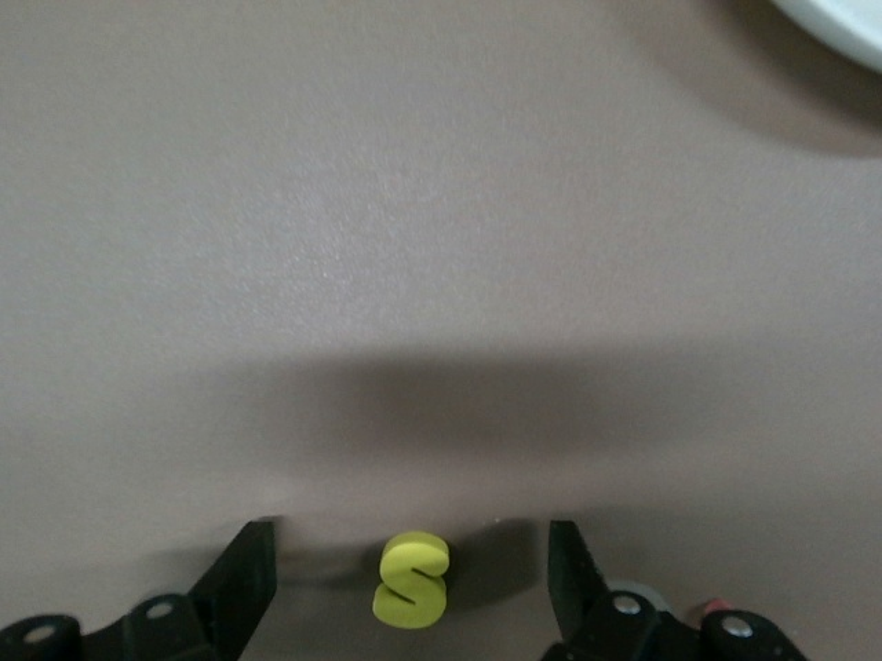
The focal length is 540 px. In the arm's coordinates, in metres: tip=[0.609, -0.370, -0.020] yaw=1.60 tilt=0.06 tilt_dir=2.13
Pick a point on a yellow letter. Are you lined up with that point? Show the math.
Yellow letter: pixel (411, 581)
Where the gripper would land: (411, 538)
Error right in the picture ≈ 0.000 m
Error up in the picture ≈ -0.007 m
Picture right, in the arm's axes = (cos(yaw), sin(yaw)) = (cos(1.60), sin(1.60)) = (-0.029, 1.000)
Picture up, in the arm's axes = (-sin(yaw), cos(yaw)) = (-1.000, -0.029)
Move = error right · picture right + error up · picture up = 0.000 · (-0.029, 1.000) + (-0.007) · (-1.000, -0.029) = (0.007, 0.000) m
Goal = tip + move = (0.609, -0.370) + (0.007, 0.000) = (0.616, -0.370) m
Distance to move = √(0.007² + 0.000²) = 0.007 m
Lined up (within 0.02 m)? 0.007 < 0.02, so yes
